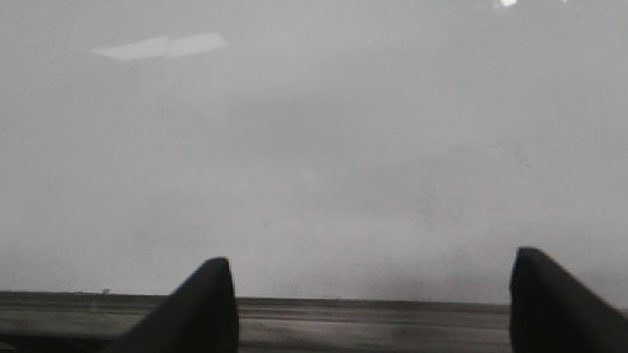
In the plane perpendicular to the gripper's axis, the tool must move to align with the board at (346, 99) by 0.8 cm left and 1.3 cm up.
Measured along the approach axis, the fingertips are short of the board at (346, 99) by 9.1 cm.
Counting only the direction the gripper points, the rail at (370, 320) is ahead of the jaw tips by 8.3 cm.
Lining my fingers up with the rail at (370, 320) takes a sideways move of 0.1 cm left.
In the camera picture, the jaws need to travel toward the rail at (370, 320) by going down.
